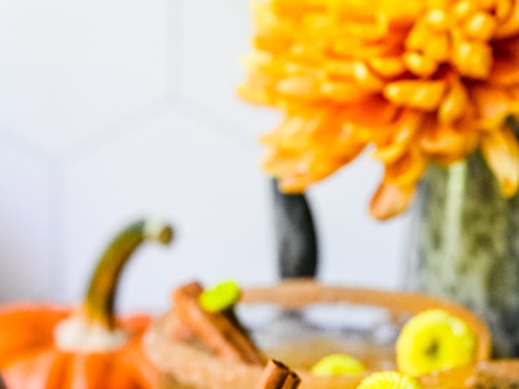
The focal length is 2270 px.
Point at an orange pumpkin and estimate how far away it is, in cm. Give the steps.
Location: (73, 335)
Edges: (4, 373), (172, 235)
Size in the image = √((172 − 4)² + (373 − 235)²) = 217 px
Actual size ≈ 7.3 cm
Depth = focal length × actual size / size in the image = 2270 × 7.3 / 217 = 76.4 cm
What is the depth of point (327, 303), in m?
0.650
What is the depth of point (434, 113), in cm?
60.5
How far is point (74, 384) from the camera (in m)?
0.752
